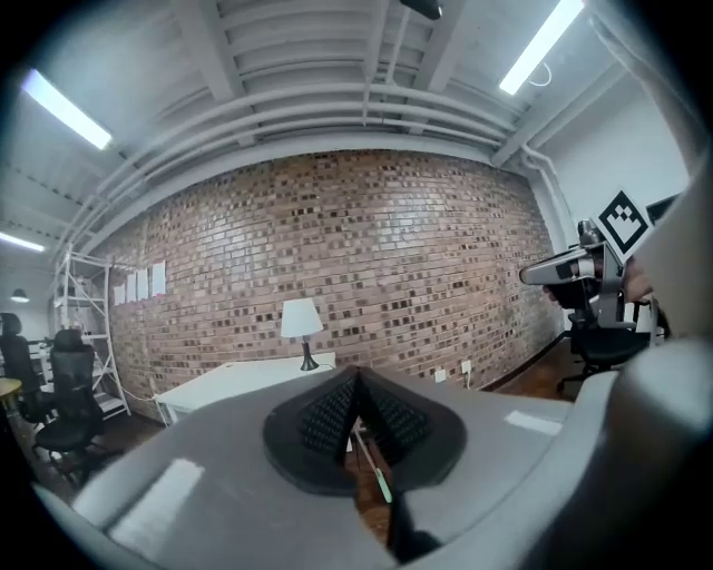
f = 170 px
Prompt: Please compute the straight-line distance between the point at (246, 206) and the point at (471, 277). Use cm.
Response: 191.5 centimeters

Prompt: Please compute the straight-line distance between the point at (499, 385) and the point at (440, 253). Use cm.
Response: 141.7 centimeters

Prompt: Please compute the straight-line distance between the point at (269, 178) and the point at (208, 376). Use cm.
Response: 148.2 centimeters

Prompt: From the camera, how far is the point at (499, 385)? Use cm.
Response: 117.3 centimeters

